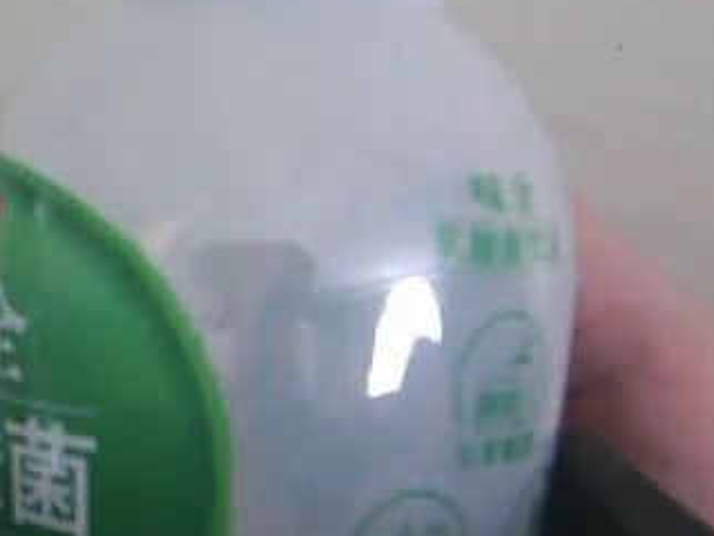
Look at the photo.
How far do you reckon the point at x=469, y=501 is from the point at x=217, y=83? Give it in centimeters. 4 centimetres
Estimate the distance from the camera to the point at x=567, y=7. Give it in centimeters. 22 centimetres
Please tell me the depth of the point at x=400, y=436 as seen from the camera. Give it in centimeters. 9 centimetres
How much distance lies between the point at x=567, y=7 and the point at x=516, y=456, point to point? Give it in centimeters. 14 centimetres
Roughly how far is the bottle at x=293, y=369 from the point at x=177, y=81 in the actual scene? Give it in centimeters. 3 centimetres
